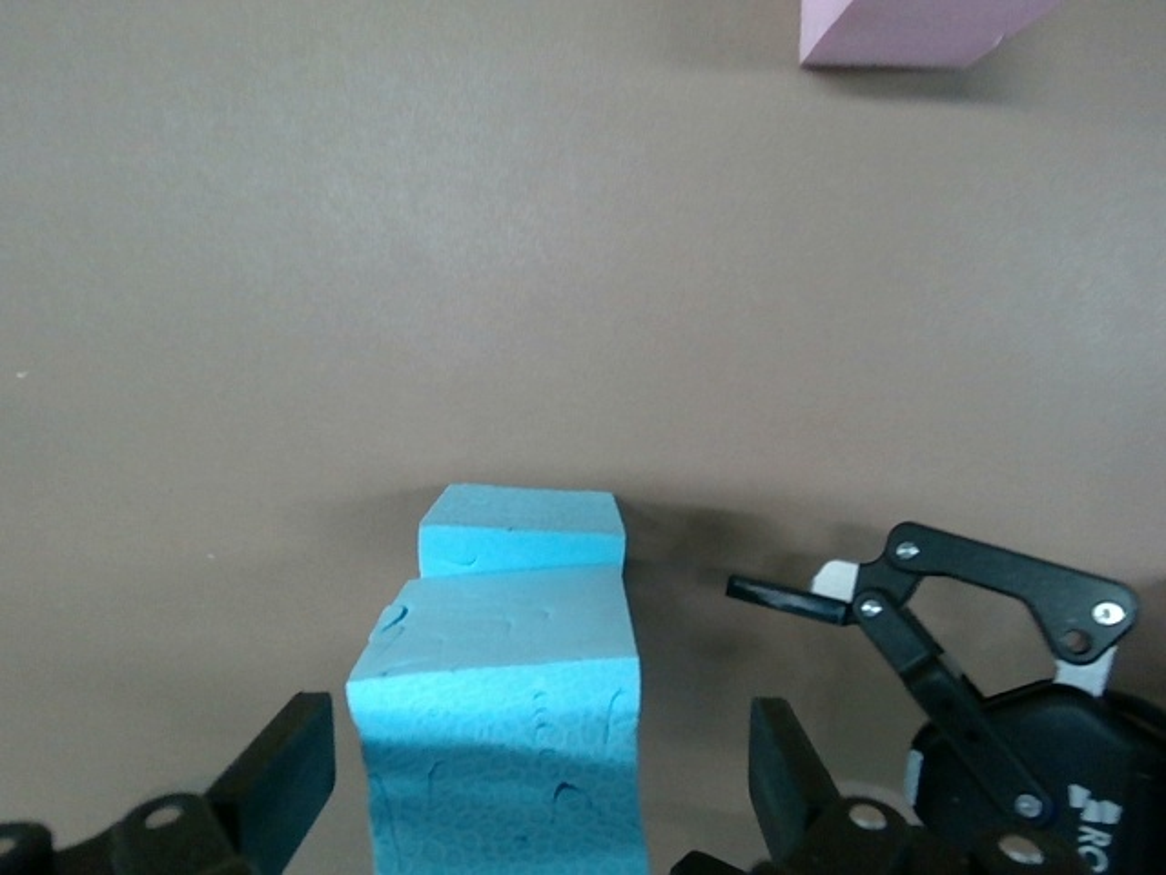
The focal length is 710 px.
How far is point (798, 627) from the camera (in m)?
0.268
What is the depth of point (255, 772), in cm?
11.7
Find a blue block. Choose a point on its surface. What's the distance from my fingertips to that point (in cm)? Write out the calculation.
Where the fingertips would meet: pixel (544, 712), depth ~ 16.4 cm
Blue block: pixel (496, 682), depth ~ 13.1 cm
Forward = object depth - fingertip depth = 13.1 - 16.4 = -3.3 cm
Right of the fingertips ~ -0.7 cm
Down from the fingertips ~ -1.8 cm
Straight-line distance = sqrt(forward**2 + right**2 + down**2) = sqrt((-3.3)**2 + (-0.7)**2 + (-1.8)**2) = 3.8 cm
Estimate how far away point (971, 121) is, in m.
0.244
